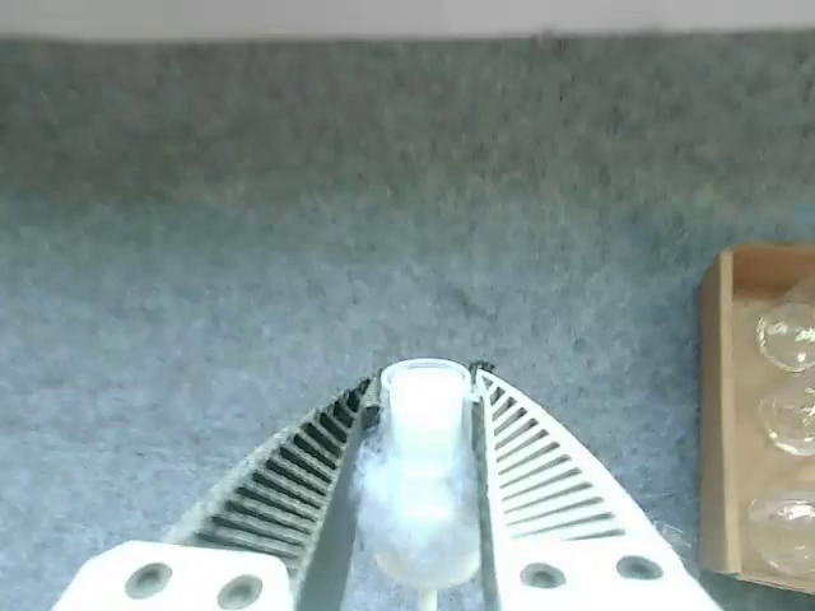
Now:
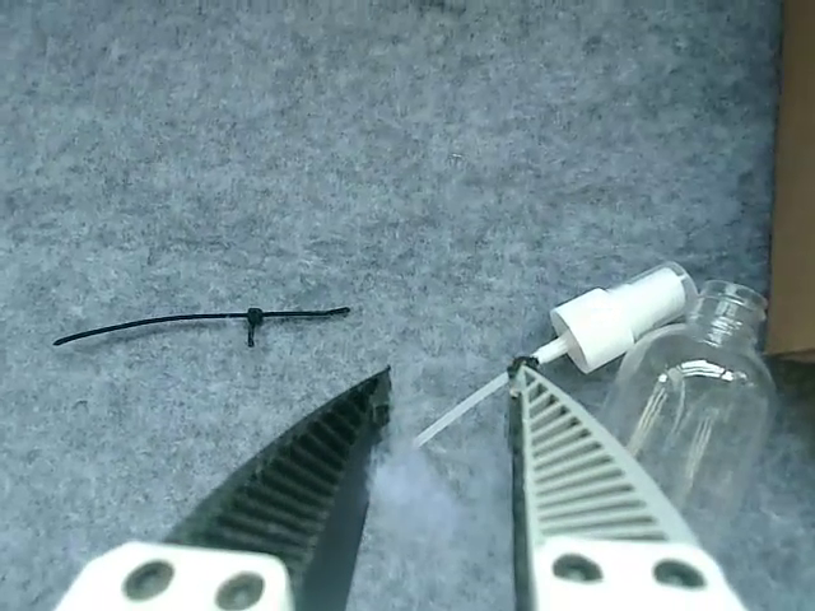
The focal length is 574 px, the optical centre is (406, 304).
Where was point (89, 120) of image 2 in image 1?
[246, 380]
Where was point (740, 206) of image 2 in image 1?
[678, 460]
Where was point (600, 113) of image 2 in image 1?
[585, 392]
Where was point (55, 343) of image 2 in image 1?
hidden
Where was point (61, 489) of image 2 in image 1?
out of view
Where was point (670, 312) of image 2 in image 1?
hidden
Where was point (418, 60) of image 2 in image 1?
[465, 349]
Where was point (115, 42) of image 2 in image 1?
[264, 327]
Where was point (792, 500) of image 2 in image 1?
out of view
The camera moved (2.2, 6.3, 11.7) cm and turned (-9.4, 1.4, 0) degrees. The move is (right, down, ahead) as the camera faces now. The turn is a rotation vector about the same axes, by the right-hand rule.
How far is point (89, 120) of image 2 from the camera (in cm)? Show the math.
Match in image 1: (246, 380)
Lens distortion: small
Without the rotation = (246, 380) rotated by (9.4, -1.4, 0) degrees = (232, 286)
Shift in y = 286 - 120 = 166 px
Pixels from centre = 286 - 304 = -18 px
Depth = (focal length * move down - pixels from centre * move ahead) / shift = (574 * 6.3 - (-18) * 11.7) / 166 = (3616.2 - (-210.6)) / 166 = 3826.8 / 166 = 23.1 cm
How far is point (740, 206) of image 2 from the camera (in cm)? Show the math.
Match in image 1: (678, 460)
Lens distortion: small
Without the rotation = (678, 460) rotated by (9.4, -1.4, 0) degrees = (653, 361)
Shift in y = 361 - 206 = 155 px
Pixels from centre = 361 - 304 = 57 px
Depth = (focal length * move down - pixels from centre * move ahead) / shift = (574 * 6.3 - 57 * 11.7) / 155 = (3616.2 - 666.9) / 155 = 2949.3 / 155 = 19.0 cm
